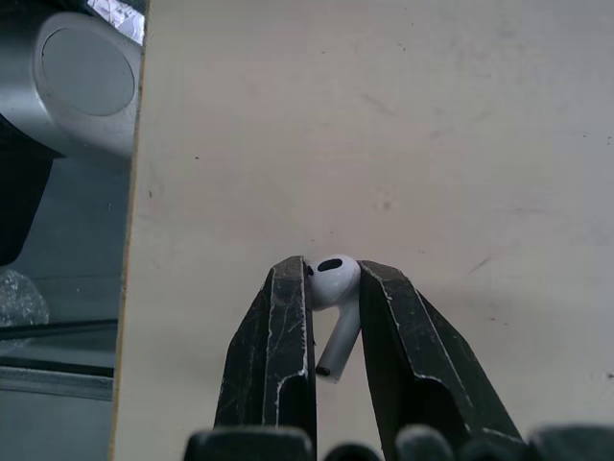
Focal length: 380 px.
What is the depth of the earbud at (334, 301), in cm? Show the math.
True size ≈ 3.1 cm
Endpoints: (334, 255), (334, 381)
Size in the image = 381 - 255 = 126 px
Distance = focal length * true size / size in the image = 380 * 3.1 / 126 = 9.3 cm
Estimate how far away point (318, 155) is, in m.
0.118
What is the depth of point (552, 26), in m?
0.121
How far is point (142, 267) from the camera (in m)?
0.113
